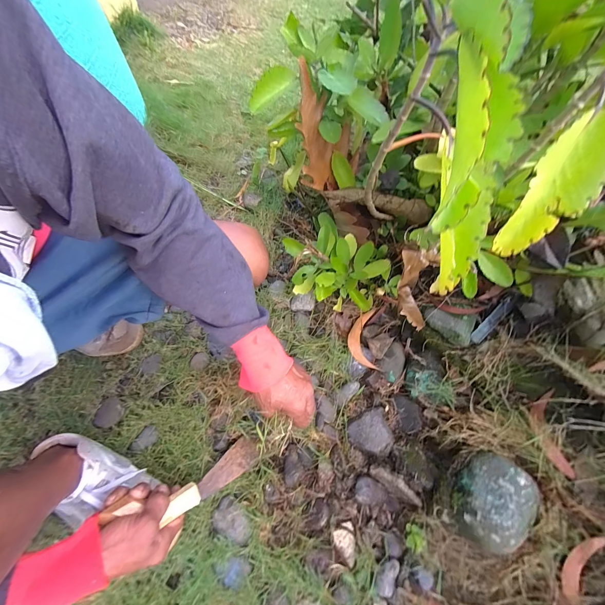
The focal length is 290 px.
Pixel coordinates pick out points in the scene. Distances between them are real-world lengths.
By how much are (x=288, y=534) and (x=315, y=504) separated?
62 mm

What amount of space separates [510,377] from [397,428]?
0.687 ft

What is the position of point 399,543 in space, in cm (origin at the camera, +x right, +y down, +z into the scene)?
(14.6, 36.5, 43.1)

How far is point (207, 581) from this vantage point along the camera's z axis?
41.1cm

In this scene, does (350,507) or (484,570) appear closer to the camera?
(484,570)

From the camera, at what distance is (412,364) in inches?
21.62

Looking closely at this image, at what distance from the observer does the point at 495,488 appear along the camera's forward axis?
367mm

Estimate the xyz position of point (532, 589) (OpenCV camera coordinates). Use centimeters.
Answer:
(27.8, 34.8, 34.6)

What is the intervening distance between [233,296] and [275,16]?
1.739 meters

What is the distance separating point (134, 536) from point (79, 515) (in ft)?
0.500

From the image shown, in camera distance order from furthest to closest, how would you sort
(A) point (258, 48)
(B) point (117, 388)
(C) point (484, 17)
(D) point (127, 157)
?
(A) point (258, 48)
(B) point (117, 388)
(D) point (127, 157)
(C) point (484, 17)

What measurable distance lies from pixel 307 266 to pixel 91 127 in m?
0.353

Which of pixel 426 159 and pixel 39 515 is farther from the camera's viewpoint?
pixel 426 159

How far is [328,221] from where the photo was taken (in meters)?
0.555

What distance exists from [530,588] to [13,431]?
0.801 meters

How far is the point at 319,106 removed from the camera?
46.0 centimetres

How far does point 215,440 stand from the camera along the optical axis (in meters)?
0.498

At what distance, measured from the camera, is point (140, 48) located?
116.9cm

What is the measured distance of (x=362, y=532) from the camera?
1.401 ft

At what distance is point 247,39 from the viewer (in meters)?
1.314

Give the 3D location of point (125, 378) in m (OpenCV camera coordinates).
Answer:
(-0.342, 0.147, 0.552)

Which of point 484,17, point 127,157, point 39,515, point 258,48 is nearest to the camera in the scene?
point 484,17

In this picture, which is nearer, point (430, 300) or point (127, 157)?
point (127, 157)
